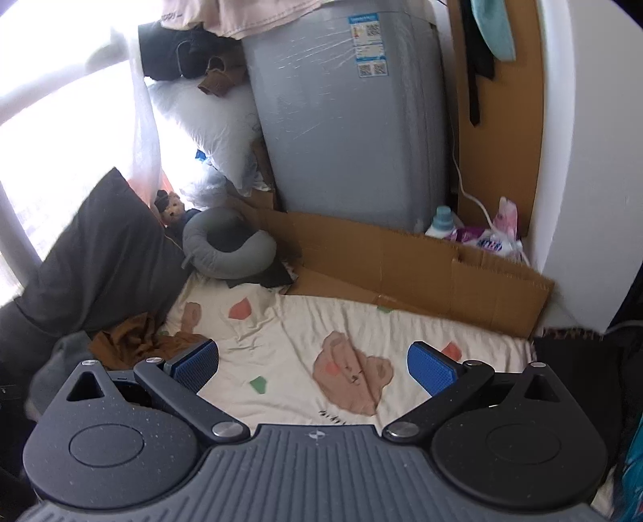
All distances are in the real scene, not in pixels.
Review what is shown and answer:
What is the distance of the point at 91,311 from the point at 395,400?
84.6cm

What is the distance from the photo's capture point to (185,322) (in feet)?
2.85

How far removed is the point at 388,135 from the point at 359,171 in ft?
0.42

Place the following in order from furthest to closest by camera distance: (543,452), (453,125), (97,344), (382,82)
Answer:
(453,125), (97,344), (382,82), (543,452)

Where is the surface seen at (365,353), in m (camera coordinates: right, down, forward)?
(0.117, 0.199, 0.709)

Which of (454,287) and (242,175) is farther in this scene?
(242,175)

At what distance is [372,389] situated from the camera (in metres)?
0.63

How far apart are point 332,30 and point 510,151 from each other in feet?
1.87

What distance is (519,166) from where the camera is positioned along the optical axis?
681mm

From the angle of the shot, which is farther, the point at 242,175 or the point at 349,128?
the point at 242,175

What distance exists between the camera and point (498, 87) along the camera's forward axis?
0.58m

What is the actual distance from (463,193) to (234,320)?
2.443 ft

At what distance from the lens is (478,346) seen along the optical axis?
0.64m

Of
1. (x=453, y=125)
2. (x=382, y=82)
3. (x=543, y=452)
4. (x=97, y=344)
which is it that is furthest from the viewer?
(x=453, y=125)

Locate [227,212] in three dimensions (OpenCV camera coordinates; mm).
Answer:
(-314, -205, 1004)

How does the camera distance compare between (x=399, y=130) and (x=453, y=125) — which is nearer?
(x=399, y=130)

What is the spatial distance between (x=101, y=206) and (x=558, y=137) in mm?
1193

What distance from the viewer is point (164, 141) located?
0.87 m

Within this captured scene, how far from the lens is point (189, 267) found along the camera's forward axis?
36.44 inches

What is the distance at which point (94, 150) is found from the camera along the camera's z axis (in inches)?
27.31

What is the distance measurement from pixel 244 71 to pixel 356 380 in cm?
89.1

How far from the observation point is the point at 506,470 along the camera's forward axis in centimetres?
3.7

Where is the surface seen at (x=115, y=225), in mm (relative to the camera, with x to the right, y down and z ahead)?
(-599, -136, 739)
